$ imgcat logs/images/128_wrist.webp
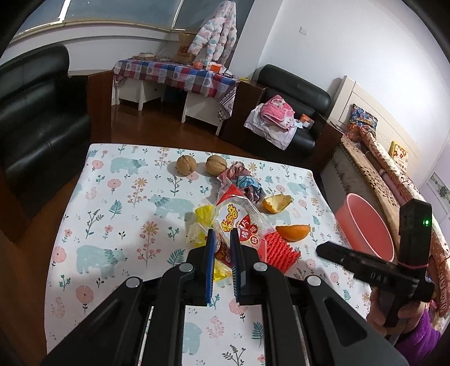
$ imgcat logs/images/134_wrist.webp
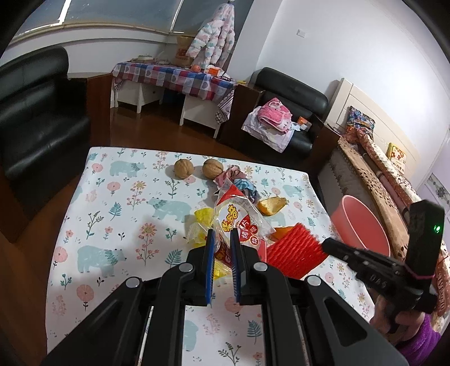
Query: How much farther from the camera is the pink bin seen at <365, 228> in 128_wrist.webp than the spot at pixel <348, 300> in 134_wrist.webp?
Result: 19.5cm.
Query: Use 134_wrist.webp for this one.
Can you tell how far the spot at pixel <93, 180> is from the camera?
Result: ~22.7cm.
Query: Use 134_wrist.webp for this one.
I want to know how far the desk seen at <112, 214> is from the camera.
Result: ~20.4cm.
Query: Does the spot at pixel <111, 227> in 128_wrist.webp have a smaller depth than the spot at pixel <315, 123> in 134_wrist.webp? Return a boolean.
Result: True
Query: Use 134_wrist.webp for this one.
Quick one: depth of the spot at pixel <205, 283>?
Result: ~7.0cm.
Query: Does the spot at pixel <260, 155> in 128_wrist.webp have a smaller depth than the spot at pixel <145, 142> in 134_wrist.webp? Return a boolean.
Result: False
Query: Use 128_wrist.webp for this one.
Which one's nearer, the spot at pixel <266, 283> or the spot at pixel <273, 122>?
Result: The spot at pixel <266, 283>.
